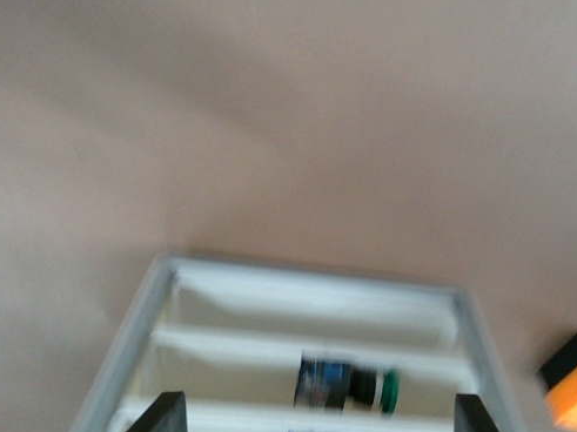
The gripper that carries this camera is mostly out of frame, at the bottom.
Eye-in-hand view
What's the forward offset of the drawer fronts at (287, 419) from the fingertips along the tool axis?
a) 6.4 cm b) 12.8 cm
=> b
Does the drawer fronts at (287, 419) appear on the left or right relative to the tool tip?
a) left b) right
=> a
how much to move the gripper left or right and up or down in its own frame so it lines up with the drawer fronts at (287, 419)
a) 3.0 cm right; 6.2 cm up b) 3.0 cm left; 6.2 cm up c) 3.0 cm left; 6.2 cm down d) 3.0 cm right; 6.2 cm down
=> c
